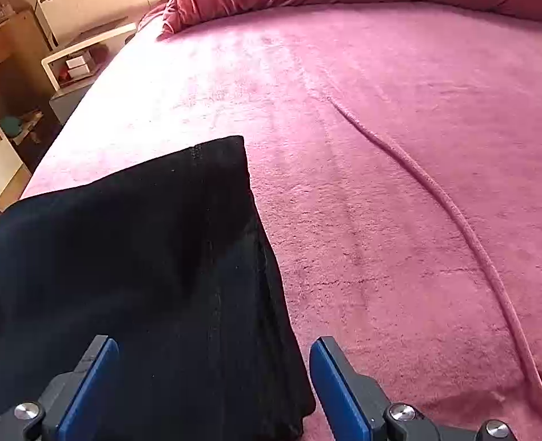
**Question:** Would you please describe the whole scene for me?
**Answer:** A piece of black cloth lies on a broad pink fabric surface that looks like a bed, with a long raised crease in the pink fabric on the right. Two blue gripper fingers with black mounts reach in from the bottom edge. In the top left corner, there is some furniture with a pale shelf and a few small items.

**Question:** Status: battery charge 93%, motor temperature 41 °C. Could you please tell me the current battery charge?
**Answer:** The battery charge is 93%.

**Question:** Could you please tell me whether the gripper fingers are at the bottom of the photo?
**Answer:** Yes, the gripper fingers are at the bottom of the photo.

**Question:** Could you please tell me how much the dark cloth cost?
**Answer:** I'm sorry, but I can't tell the price of the dark cloth from a photo.

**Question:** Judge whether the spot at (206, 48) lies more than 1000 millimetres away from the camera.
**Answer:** no

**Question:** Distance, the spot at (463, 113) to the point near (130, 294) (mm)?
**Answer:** about 422 millimetres

